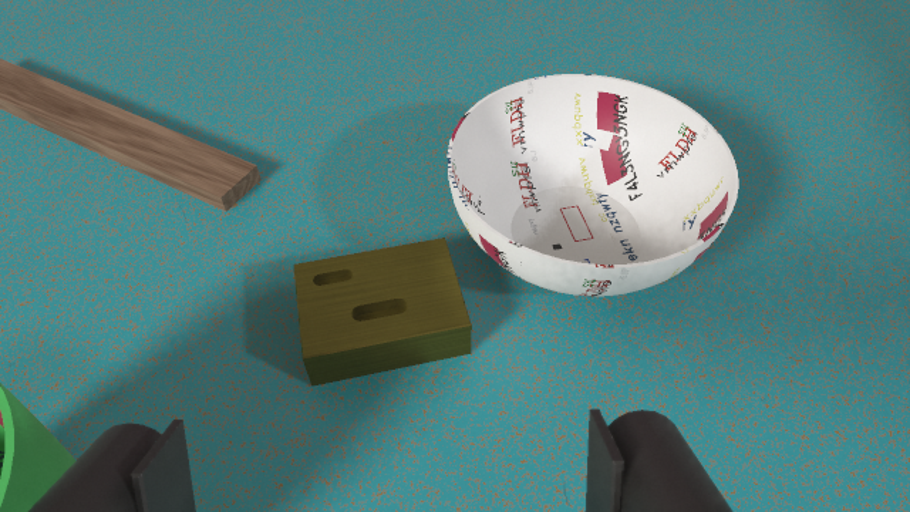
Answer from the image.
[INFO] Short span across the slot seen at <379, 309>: 7 millimeters
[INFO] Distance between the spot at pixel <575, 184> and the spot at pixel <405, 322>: 121 millimeters
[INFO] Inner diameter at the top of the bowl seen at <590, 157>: 113 millimeters
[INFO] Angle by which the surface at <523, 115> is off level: 70°
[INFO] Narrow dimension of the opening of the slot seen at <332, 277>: 6 millimeters
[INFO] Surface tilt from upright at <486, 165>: 37°
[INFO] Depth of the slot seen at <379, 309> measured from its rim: 6 millimeters
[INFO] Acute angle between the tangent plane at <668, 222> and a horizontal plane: 42°
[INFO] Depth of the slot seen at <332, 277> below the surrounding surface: 4 millimeters
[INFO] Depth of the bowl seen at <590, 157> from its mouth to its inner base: 44 millimeters
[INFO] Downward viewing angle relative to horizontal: 50°
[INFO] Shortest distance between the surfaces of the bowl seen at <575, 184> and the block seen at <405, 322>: 10 millimeters
